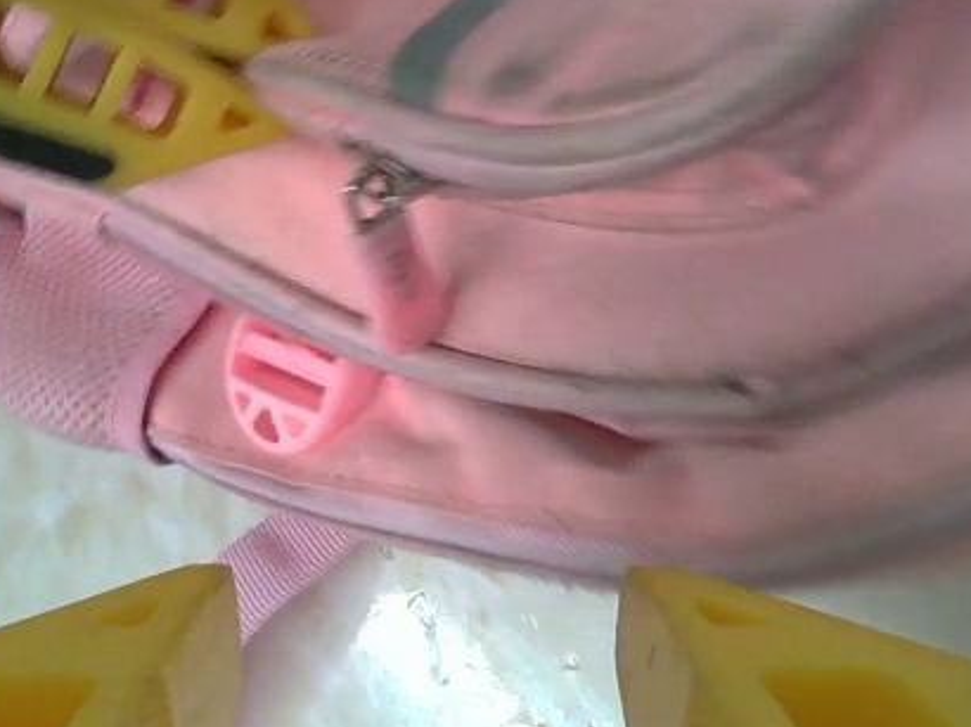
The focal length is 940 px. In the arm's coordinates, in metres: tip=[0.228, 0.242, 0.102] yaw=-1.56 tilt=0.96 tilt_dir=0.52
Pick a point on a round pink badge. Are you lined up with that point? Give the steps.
Round pink badge: at (287, 387)
Going straight down, the gripper lands at: (723, 605)
Offset right in the image ≈ -0.067 m
Offset up in the image ≈ 0.041 m
Image right, in the arm's axes = (cos(yaw), sin(yaw)) = (cos(-1.56), sin(-1.56)) = (0.011, -1.000)
Image up, in the arm's axes = (-sin(yaw), cos(yaw)) = (1.000, 0.011)
Move = offset right × image right + offset up × image up = -0.067 × (0.011, -1.000) + 0.041 × (1.000, 0.011) = (0.040, 0.067) m
New position = tip + move = (0.228, 0.242) + (0.040, 0.067) = (0.268, 0.309) m
Length of the move = √(0.040² + 0.067²) = 0.078 m
Lined up (within 0.02 m)? 0.078 ≥ 0.02, so no
